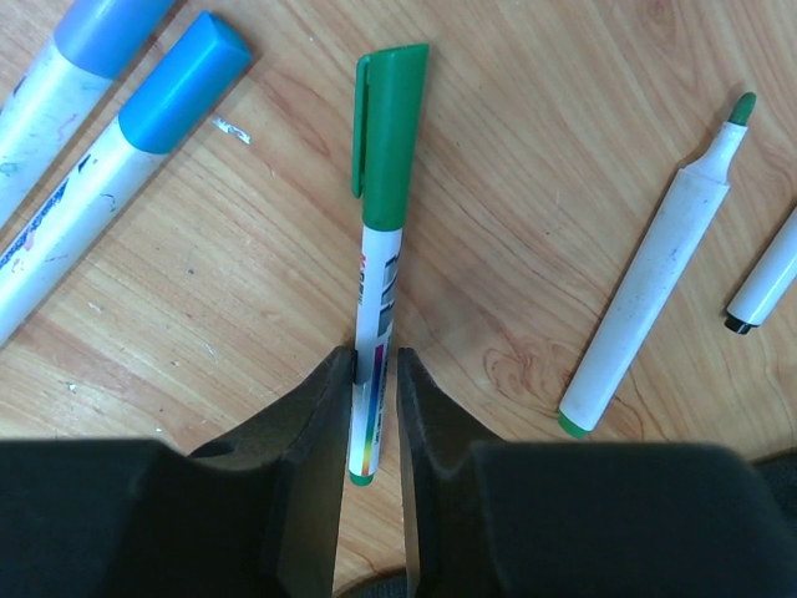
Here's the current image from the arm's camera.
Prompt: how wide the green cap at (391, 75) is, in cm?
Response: Roughly 1.5 cm

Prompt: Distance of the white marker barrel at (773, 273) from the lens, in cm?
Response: Roughly 14.0 cm

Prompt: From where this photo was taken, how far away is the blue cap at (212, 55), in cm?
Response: Roughly 9.6 cm

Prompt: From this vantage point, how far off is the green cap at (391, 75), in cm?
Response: Roughly 10.0 cm

